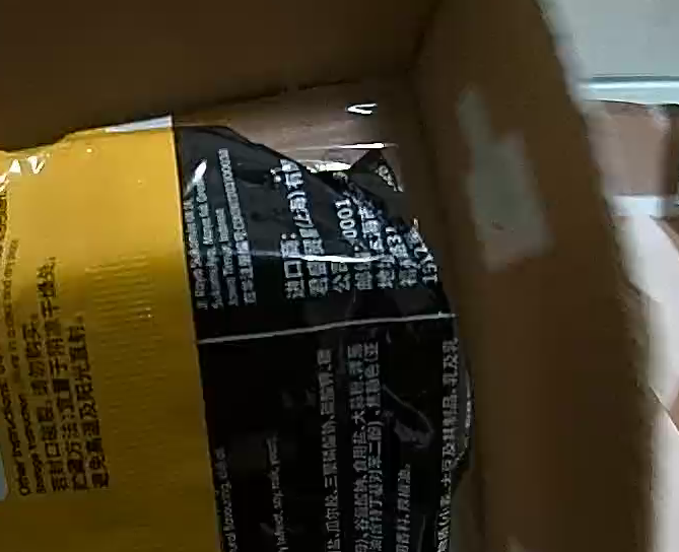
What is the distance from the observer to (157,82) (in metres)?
0.13

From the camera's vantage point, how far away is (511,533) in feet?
0.45

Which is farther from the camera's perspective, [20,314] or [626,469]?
[626,469]

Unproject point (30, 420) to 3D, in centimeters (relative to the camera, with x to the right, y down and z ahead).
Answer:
(-3.4, 1.6, 6.2)

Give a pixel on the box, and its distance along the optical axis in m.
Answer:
(502, 116), 0.114 m

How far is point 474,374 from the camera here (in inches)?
6.15

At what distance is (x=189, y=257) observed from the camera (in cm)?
6.6

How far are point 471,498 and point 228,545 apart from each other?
4.22 inches

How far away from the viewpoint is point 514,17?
0.320 ft

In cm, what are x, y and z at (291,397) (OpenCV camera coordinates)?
(-0.5, 1.4, 7.1)

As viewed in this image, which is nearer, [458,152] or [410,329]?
[410,329]

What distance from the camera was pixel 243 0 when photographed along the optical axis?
10.8 centimetres

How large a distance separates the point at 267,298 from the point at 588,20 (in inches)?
44.95

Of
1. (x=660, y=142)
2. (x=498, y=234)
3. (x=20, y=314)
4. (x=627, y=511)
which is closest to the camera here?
(x=20, y=314)

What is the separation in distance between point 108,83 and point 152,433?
0.09 metres

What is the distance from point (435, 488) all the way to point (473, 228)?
3.11 inches

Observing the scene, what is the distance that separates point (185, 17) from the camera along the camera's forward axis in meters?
0.11

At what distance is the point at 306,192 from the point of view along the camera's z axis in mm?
73
